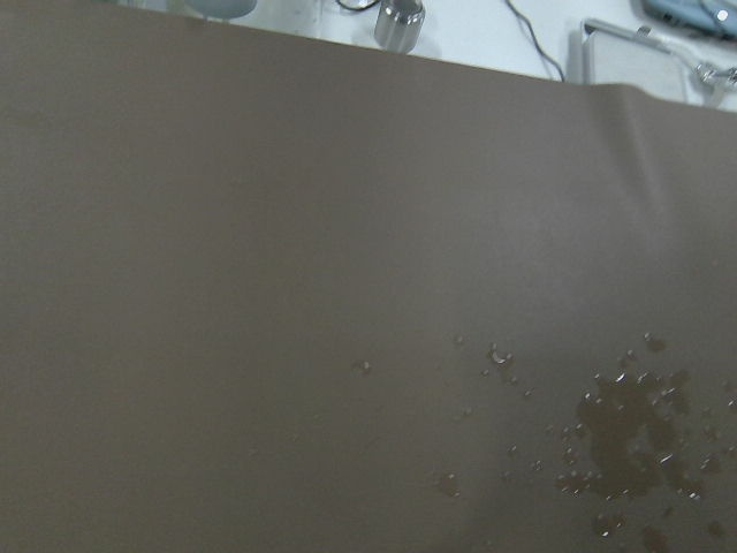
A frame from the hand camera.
The surface at (529, 492) lies at roughly 349 mm from the camera.
The straight-line distance between the surface at (717, 330) and the surface at (405, 210) is 251 mm.
Along the camera's viewing axis, the surface at (393, 340) is 375 mm out.
The camera is separated from the surface at (405, 210) by 411 mm.
The image puts the surface at (717, 330) at a depth of 401 mm.
The image puts the surface at (388, 349) at a depth of 372 mm.
From the lens, the surface at (431, 189) is about 418 mm away.
